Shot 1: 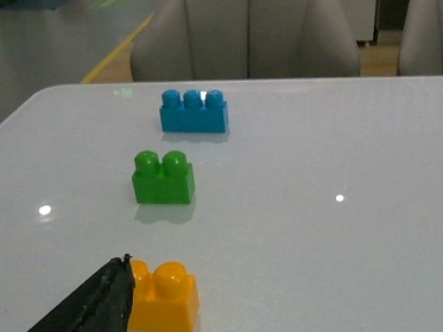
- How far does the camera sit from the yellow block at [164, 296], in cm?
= 38.3
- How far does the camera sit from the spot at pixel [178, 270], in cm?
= 38.8
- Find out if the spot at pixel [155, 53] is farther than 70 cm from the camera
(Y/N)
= Y
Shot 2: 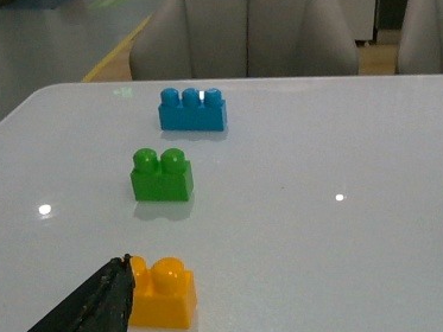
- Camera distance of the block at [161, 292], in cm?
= 38.7
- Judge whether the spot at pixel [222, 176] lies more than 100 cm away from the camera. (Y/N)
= N
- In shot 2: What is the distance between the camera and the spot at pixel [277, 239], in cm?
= 49.1
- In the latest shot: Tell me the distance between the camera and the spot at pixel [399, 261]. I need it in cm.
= 44.5
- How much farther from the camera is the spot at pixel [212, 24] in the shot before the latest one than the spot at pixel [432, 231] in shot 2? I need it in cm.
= 54.7
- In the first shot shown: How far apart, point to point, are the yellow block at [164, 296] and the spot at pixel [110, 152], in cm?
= 34.2
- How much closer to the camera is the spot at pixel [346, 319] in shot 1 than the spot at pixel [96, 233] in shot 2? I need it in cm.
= 13.4
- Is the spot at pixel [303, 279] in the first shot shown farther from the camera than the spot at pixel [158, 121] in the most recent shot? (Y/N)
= N
